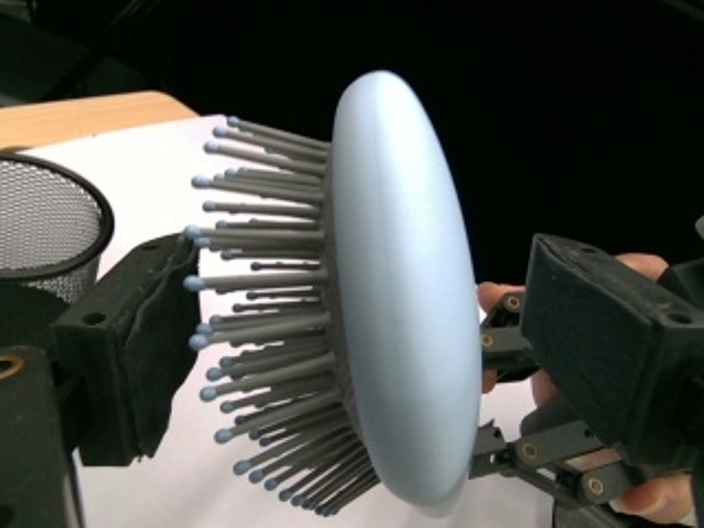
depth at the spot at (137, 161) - 0.441m
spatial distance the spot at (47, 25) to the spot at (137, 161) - 1.141m
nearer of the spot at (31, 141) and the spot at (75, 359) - the spot at (75, 359)
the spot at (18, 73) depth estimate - 0.850m
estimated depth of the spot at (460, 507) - 0.316m
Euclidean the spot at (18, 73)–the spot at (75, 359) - 1.040m
